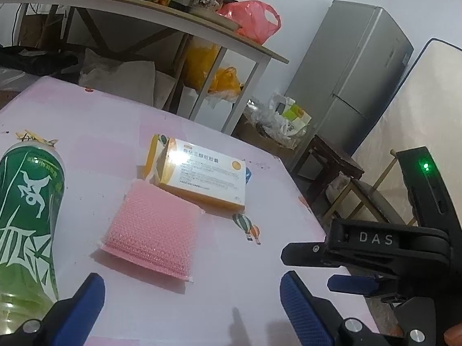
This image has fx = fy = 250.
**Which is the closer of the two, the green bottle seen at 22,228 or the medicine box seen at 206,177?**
green bottle

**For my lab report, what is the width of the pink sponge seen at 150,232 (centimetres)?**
7.8

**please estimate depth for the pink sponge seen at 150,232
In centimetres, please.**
21.9

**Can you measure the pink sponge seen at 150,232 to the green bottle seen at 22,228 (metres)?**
0.113

